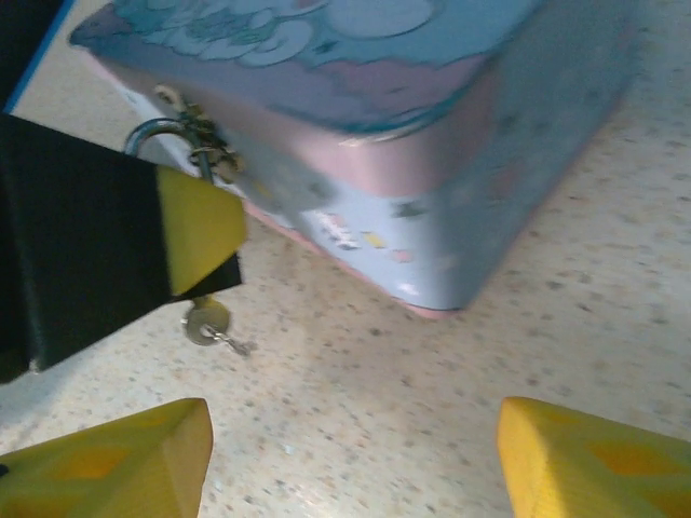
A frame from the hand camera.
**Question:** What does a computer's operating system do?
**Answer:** It manages the computer's hardware and lets other programs run.

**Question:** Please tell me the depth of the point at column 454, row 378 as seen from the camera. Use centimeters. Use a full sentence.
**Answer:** From the viewpoint of this photo, the point at column 454, row 378 is 15.6 cm away.

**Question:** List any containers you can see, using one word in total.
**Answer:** Box

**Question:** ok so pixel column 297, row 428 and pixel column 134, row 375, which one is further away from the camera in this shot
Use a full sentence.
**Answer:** Given pixel column 297, row 428 and pixel column 134, row 375, the farther one from the lens is pixel column 134, row 375.

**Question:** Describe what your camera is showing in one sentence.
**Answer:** A pastel blue and pink box with a padlock at its front sits on a pale speckled surface, with a black and yellow object by the lock and yellow gripper fingers at the bottom.

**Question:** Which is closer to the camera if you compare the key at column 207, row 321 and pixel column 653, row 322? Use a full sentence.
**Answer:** In the depth comparison of the key at column 207, row 321 and pixel column 653, row 322, the closer one is pixel column 653, row 322.

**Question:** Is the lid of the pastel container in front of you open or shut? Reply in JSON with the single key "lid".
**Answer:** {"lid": "shut"}

